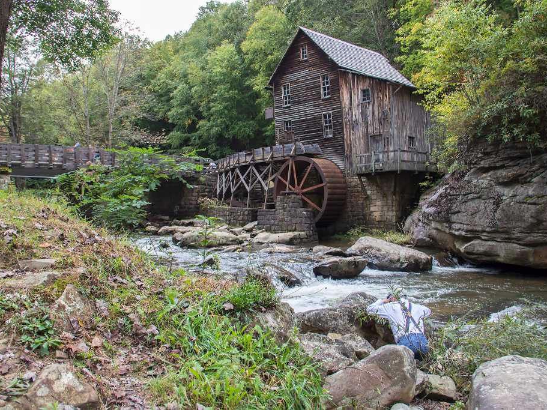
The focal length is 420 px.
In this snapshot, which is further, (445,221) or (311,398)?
(445,221)

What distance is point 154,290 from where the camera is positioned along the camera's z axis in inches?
153

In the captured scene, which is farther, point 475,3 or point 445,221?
point 475,3

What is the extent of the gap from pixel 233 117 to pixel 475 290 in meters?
24.0

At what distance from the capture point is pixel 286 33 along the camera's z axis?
2785 centimetres

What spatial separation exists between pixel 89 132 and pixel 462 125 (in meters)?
23.2

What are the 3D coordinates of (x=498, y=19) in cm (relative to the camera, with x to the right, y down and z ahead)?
(1022, -843, 1908)

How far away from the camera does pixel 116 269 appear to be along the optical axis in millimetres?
4045

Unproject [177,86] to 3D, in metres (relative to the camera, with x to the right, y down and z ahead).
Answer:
(-8.09, -9.95, 34.78)

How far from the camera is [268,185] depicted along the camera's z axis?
21.3 m

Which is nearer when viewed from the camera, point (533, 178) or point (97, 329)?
point (97, 329)

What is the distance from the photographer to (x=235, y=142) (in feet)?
109

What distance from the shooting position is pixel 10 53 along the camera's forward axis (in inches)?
961

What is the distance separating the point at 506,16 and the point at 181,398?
850 inches

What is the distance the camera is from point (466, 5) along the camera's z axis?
14.6 meters

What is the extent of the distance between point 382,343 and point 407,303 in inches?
24.2

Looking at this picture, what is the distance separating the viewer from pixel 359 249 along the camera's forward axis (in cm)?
1181

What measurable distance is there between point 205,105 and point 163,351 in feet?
99.1

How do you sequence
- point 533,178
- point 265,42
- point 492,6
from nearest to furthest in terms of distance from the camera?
1. point 533,178
2. point 492,6
3. point 265,42

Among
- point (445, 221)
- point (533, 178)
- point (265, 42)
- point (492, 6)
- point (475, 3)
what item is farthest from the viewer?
point (265, 42)

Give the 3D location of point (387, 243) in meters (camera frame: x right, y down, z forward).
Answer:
(3.26, 1.10, 11.95)

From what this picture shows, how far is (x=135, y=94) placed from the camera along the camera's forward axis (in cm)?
2871

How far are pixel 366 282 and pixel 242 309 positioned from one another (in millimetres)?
6271
